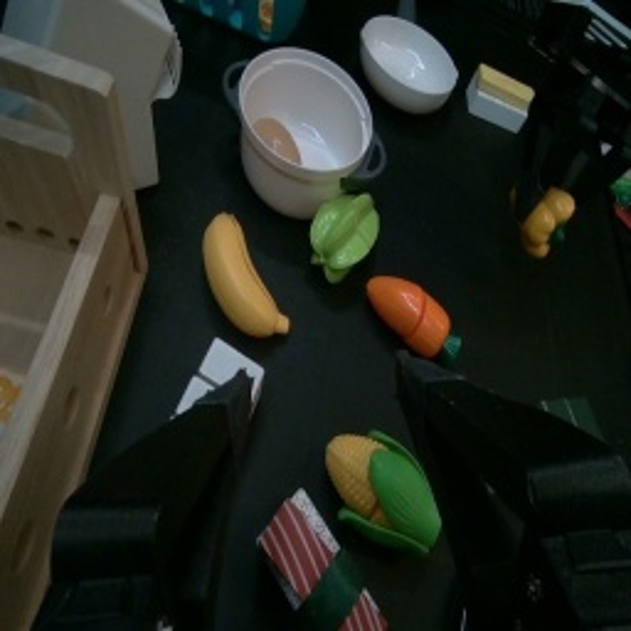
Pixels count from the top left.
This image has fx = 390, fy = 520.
Work out how far the spot at 232,294 is from the camera's viewpoint.
(A) 127 mm (B) 275 mm

(B)

Work out how far the spot at 570,521 is from the camera's viewpoint.
(A) 36 mm (B) 71 mm (C) 51 mm

(B)

Work out how far the spot at 398,494 is from the camera's viewpoint.
(A) 398 mm (B) 133 mm (C) 230 mm (D) 77 mm

(C)

Work out how far the spot at 104,528 is from the camera's viewpoint.
(A) 69 mm (B) 44 mm (C) 28 mm

(A)

Work out how far the spot at 112,587 is from the camera's viewpoint.
(A) 69 mm (B) 34 mm (C) 98 mm (D) 48 mm

(A)

Work out how far the spot at 124,531 is from the camera's viewpoint.
(A) 69 mm (B) 119 mm

(A)

how far away is the spot at 124,570 from the camera in this shot
(A) 210 mm (B) 68 mm (C) 120 mm

(B)

how far is the spot at 112,587 from the spot at 232,294 in real life
(A) 143 mm (B) 95 mm (C) 214 mm

(C)

